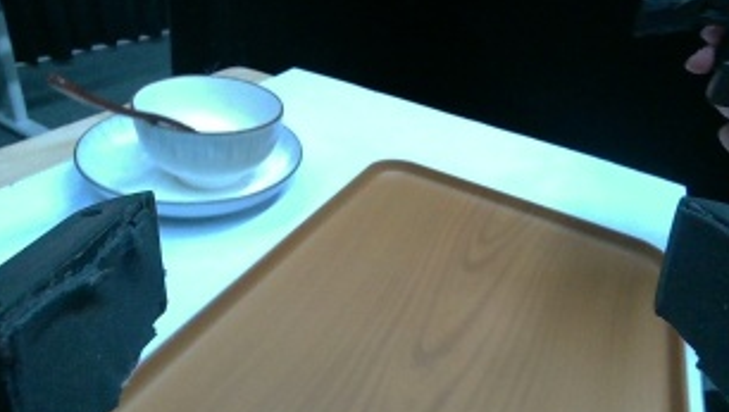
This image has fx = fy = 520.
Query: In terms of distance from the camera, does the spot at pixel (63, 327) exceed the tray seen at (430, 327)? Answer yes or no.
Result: no
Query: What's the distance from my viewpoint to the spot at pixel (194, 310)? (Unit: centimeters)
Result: approx. 31.7 cm
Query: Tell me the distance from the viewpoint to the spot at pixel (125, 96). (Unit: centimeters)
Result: approx. 203.1 cm
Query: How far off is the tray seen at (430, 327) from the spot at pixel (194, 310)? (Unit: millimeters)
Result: approx. 146 mm
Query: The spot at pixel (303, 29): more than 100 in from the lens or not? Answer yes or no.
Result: no
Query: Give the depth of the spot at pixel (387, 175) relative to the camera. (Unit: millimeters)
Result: approx. 485 mm
